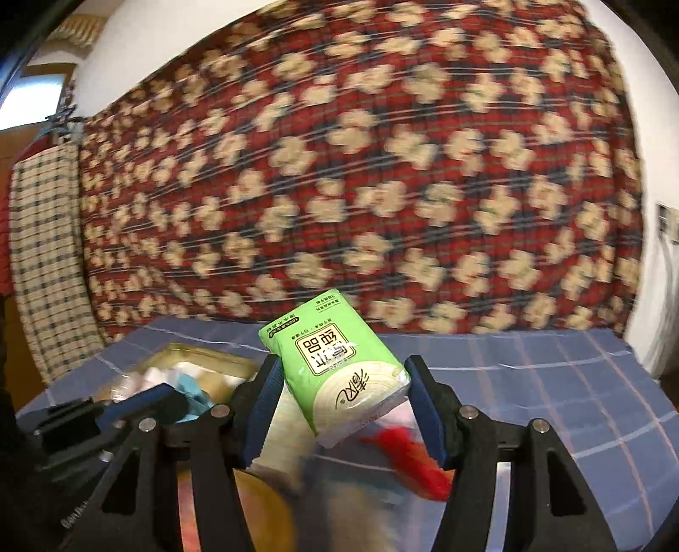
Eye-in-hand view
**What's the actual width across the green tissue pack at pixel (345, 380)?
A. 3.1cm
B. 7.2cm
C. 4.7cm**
C

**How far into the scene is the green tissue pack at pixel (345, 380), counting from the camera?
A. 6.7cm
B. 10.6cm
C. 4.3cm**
B

